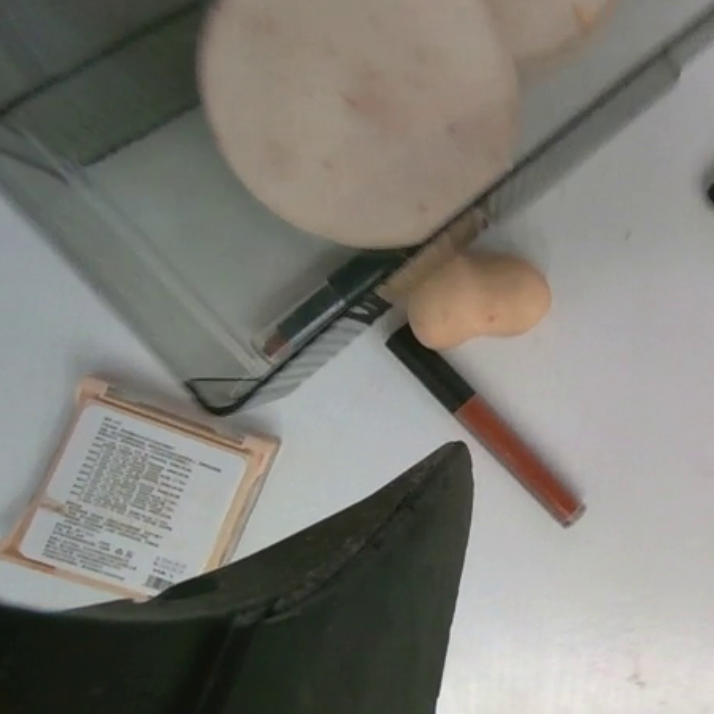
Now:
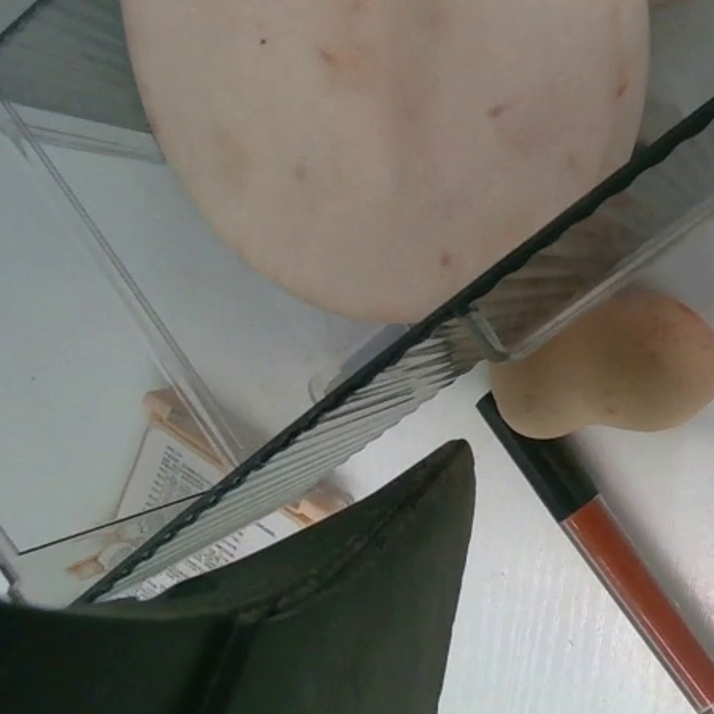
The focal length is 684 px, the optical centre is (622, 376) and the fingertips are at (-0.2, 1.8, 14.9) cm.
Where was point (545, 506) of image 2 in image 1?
[439, 402]
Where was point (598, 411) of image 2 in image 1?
[483, 321]
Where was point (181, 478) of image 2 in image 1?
[121, 442]
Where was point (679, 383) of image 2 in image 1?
[530, 302]
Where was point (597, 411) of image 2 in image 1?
[482, 321]
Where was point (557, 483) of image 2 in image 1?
[449, 383]
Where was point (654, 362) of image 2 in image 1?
[516, 288]
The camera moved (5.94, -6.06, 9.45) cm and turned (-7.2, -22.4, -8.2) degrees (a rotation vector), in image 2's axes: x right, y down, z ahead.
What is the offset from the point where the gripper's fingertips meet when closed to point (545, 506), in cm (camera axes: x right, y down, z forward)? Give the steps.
Match in image 1: (439, 402)
Lens distortion: small
With the camera's turn undone = (439, 402) rotated by (7.2, 22.4, 8.2) degrees = (715, 309)
Disparity in y = 309 - 506 = -197 px
Pixels from centre = 309 - 376 = -67 px
Depth = (focal length · move down - pixels from centre · move ahead) / disparity = (684 · (-6.06) - (-67) · 9.45) / (-197) = (-4145.04 - (-633.15)) / (-197) = -3511.89 / (-197) = 17.8 cm
Right of the camera = (x - centre x) · depth / focal length = (545 - 622) · 17.8 / 684 = -2.0 cm
Down from the camera = (y - centre y) · depth / focal length = (506 - 376) · 17.8 / 684 = 3.4 cm
From the fingertips = (right, down, depth) - fingertips = (-2.0, 3.4, 17.8) - (-0.2, 1.8, 14.9) = (-1.8, 1.6, 2.9) cm
Between the fingers? no
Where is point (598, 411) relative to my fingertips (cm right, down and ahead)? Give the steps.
Match in image 1: (483, 321)
Lens distortion: small
With the camera's turn undone = (483, 321) rotated by (7.2, 22.4, 8.2) degrees = (769, 232)
Disparity in y = 232 - 411 = -179 px
Pixels from centre = 232 - 376 = -144 px
Depth = (focal length · move down - pixels from centre · move ahead) / disparity = (684 · (-6.06) - (-144) · 9.45) / (-179) = (-4145.04 - (-1360.8)) / (-179) = -2784.24 / (-179) = 15.6 cm
Right of the camera = (x - centre x) · depth / focal length = (598 - 622) · 15.6 / 684 = -0.5 cm
Down from the camera = (y - centre y) · depth / focal length = (411 - 376) · 15.6 / 684 = 0.8 cm
From the fingertips = (right, down, depth) - fingertips = (-0.5, 0.8, 15.6) - (-0.2, 1.8, 14.9) = (-0.3, -1.0, 0.7) cm
Between the fingers? maybe
